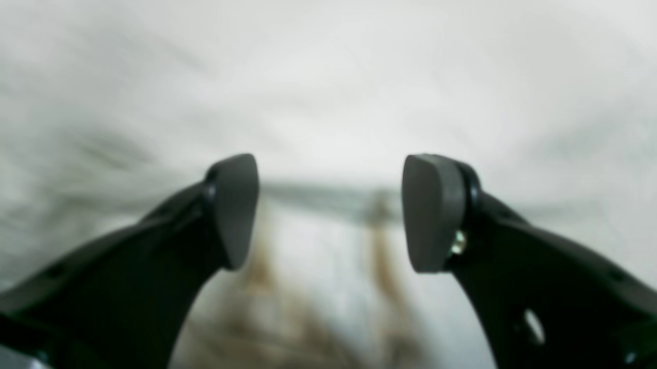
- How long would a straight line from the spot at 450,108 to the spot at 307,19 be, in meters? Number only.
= 0.108
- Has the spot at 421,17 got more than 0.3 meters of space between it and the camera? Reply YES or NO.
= NO
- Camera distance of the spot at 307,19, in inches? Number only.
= 6.8
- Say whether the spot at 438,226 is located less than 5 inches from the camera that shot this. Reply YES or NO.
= YES
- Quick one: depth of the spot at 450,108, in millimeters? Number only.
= 185
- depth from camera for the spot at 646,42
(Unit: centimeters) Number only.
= 19.1
